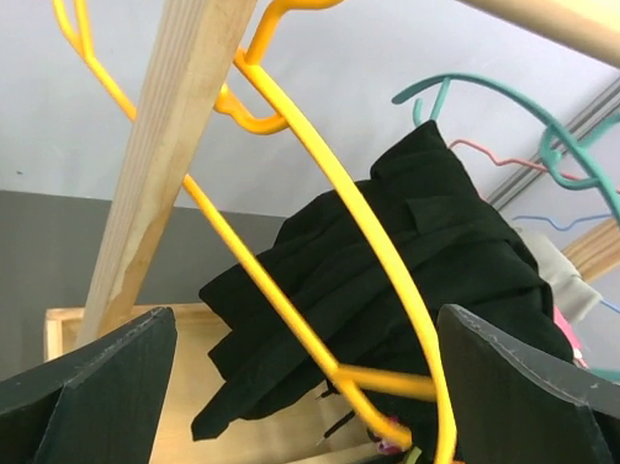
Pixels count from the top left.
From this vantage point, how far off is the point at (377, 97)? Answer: 28.0 inches.
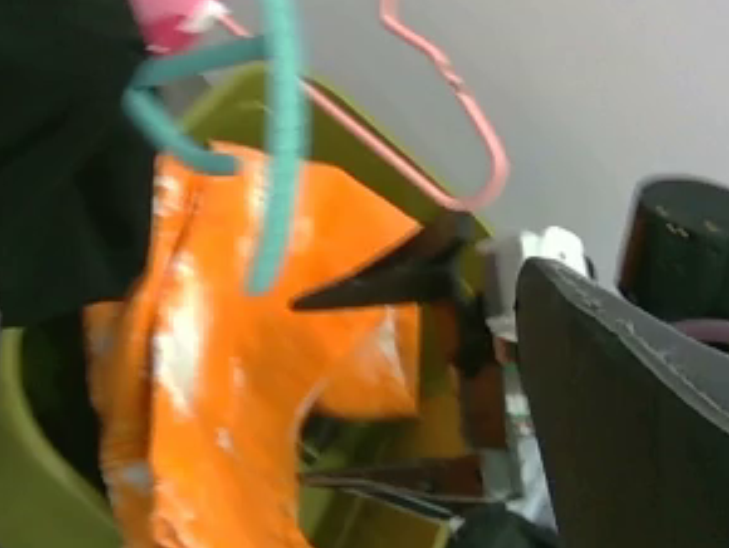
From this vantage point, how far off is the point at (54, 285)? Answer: 15.2 inches.
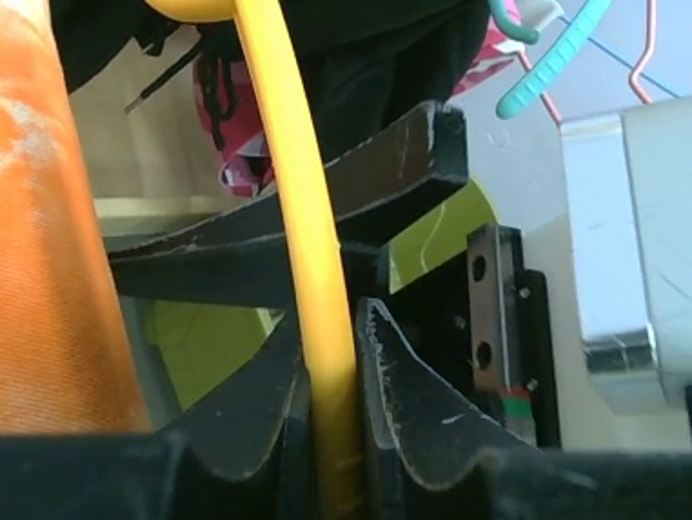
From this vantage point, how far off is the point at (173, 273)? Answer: 7.7 inches.
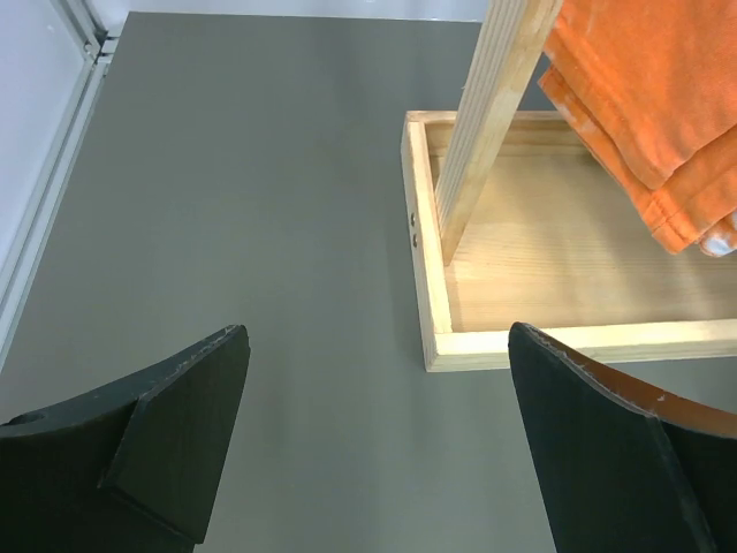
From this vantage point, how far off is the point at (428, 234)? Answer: 14.1 inches.
